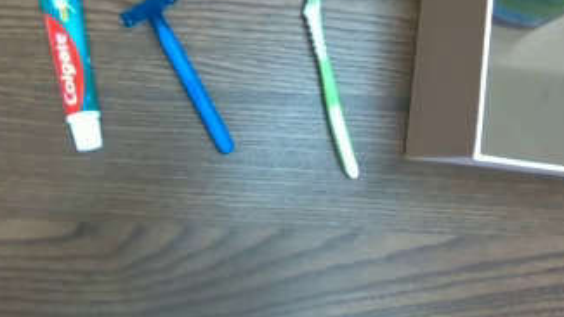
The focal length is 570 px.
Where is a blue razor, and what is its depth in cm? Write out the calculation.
Pixel: (150, 9)
Opposite edges: (146, 1), (222, 152)
Size in pixels = sqrt((222 - 146)^2 + (152 - 1)^2) = 169 px
Real size: about 11.0 cm
Depth = focal length * real size / size in pixels = 570 * 11.0 / 169 = 37.1 cm
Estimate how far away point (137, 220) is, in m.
0.37
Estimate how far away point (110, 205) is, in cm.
37.1
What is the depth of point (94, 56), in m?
0.37
